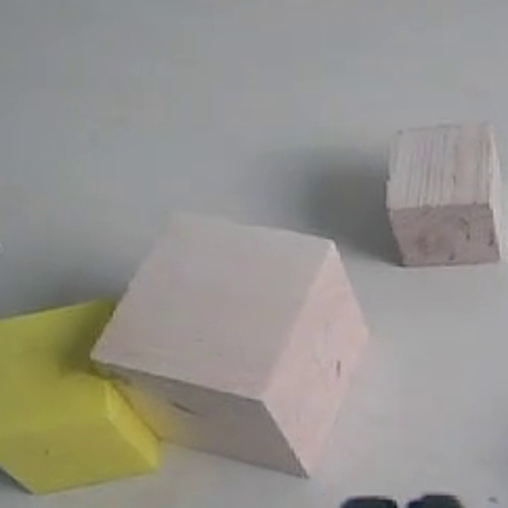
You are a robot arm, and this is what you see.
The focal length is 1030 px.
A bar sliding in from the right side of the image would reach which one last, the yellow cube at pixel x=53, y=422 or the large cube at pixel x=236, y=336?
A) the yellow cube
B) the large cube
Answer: A) the yellow cube
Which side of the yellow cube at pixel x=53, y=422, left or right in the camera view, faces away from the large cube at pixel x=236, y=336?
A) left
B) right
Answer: A) left
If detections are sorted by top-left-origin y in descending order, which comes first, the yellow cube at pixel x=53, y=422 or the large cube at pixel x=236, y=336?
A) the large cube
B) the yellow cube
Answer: B) the yellow cube
